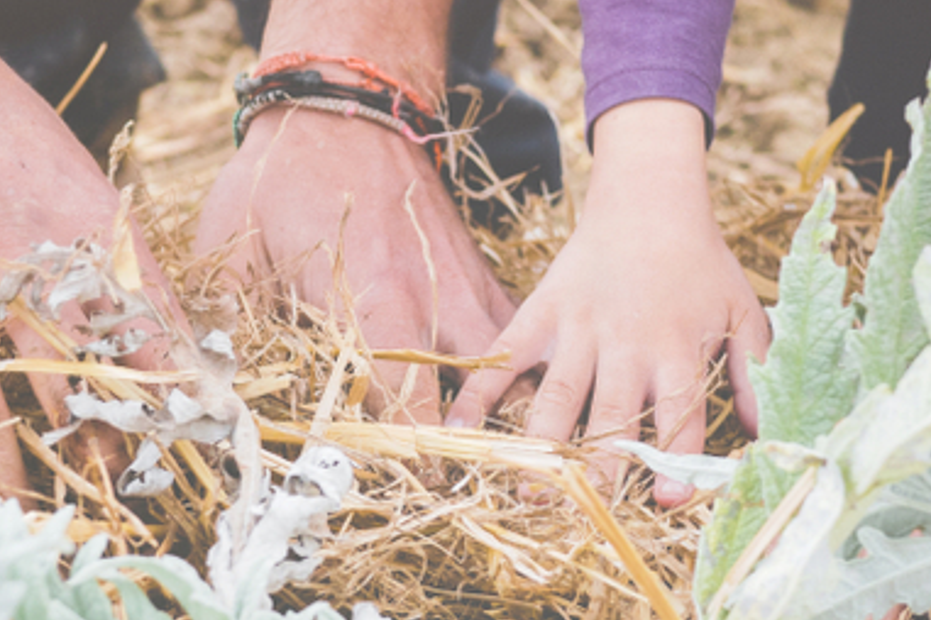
Based on the photo, the length of the red and black bracelet seen at <340, 96> is estimated at 3 in.
The red and black bracelet seen at <340, 96> sits 17 in from the camera.
